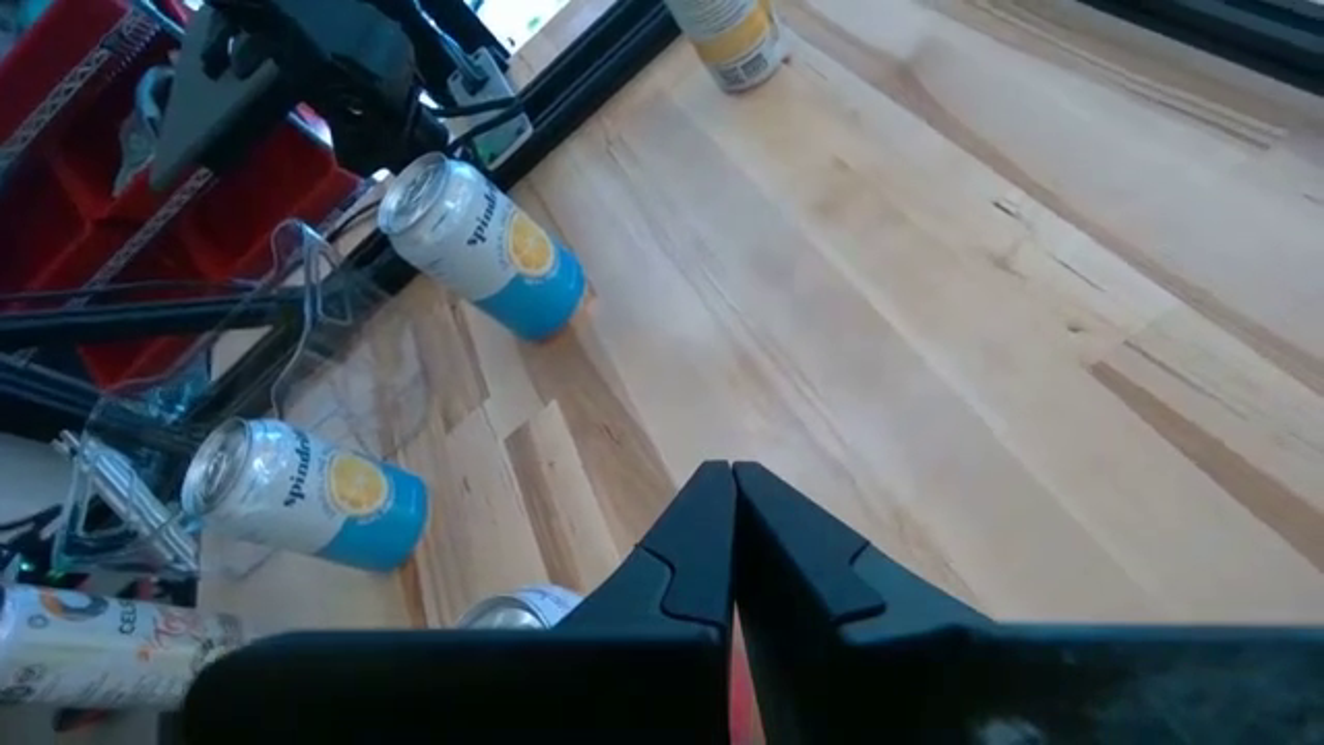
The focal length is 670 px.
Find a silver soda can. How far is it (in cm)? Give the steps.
Position in the image: (98, 652)
Opposite edges: (116, 707), (122, 601)
Apparent span = √((122 - 116)² + (707 - 601)²) = 106 px
True span ≈ 5.6 cm
Depth = focal length × true span / apparent span = 670 × 5.6 / 106 = 35.4 cm
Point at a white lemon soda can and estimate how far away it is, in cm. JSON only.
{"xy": [737, 48], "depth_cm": 43.0}
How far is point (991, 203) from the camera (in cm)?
32.3
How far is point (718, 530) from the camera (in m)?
0.078
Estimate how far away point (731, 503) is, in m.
0.087
